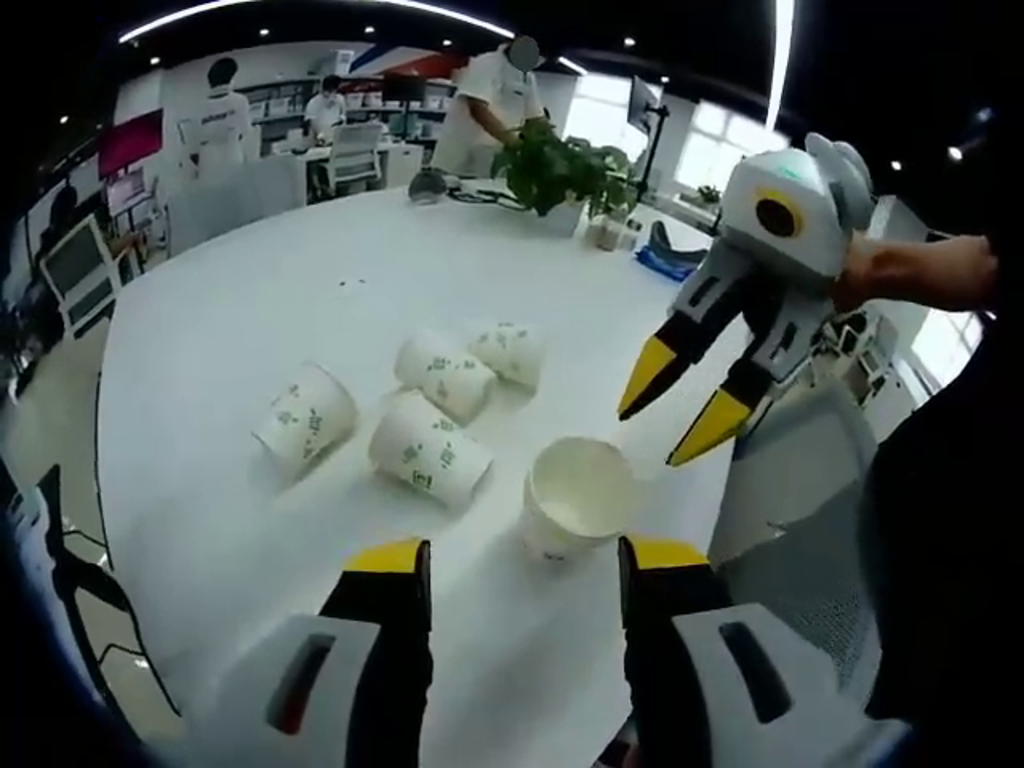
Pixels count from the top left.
Prompt: How long is it, the paper cup at pixel [418, 447] in cm?
Response: 8.3 centimetres

Prompt: Estimate, in the real 3D scene, the distance from the green plant at pixel [549, 172] to the paper cup at pixel [418, 447]. Answer in cm.
Response: 69.5 centimetres

